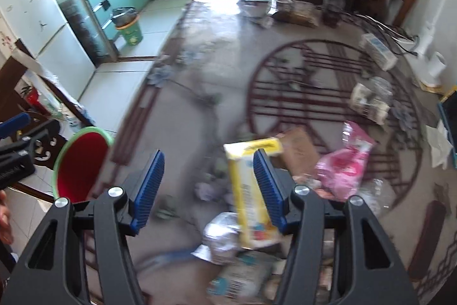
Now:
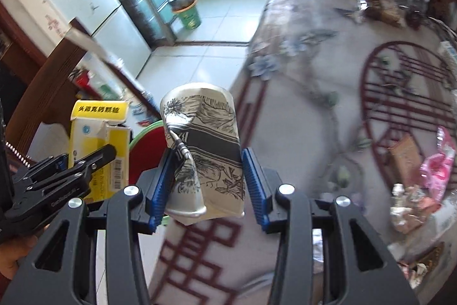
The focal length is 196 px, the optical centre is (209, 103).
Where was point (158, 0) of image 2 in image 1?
[103, 16]
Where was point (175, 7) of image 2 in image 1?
[117, 23]
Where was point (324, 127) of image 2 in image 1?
[204, 124]
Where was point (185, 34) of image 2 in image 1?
[127, 50]
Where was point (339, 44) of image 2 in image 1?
[237, 49]
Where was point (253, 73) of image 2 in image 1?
[149, 82]
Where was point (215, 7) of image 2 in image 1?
[158, 22]
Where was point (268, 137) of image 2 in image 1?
[153, 135]
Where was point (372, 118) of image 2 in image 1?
[258, 114]
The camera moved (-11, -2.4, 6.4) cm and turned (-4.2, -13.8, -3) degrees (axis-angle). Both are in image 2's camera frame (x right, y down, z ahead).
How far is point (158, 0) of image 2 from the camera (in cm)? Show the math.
In image 1: (103, 16)
Lens distortion: too large to triangulate
Estimated depth ≈ 180.9 cm
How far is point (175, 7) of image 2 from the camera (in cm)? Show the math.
In image 1: (117, 23)
Lens distortion: too large to triangulate
Estimated depth ≈ 169.3 cm
